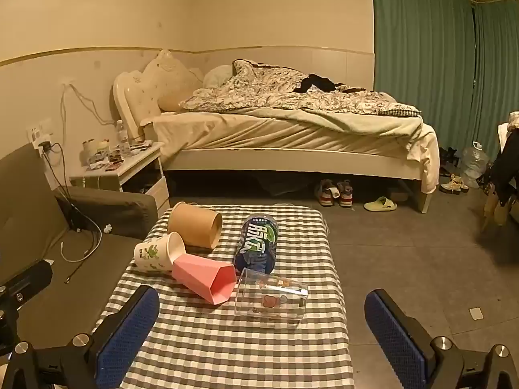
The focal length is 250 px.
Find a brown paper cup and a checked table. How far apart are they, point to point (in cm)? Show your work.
Brown paper cup: pixel (195, 225), depth ≈ 44.4 cm
Checked table: pixel (231, 368), depth ≈ 27.9 cm
Gap in the image plane ≈ 20.1 cm
Depth gap = 44.4 − 27.9 = 16.5 cm
Straight-line distance = √(gap in the image plane² + depth gap²) = √(20.1² + 16.5²) = 26.0 cm
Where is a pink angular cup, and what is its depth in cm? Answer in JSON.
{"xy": [205, 276], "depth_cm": 34.6}
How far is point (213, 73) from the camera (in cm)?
176.5
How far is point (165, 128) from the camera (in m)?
1.427
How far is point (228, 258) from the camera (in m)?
0.461
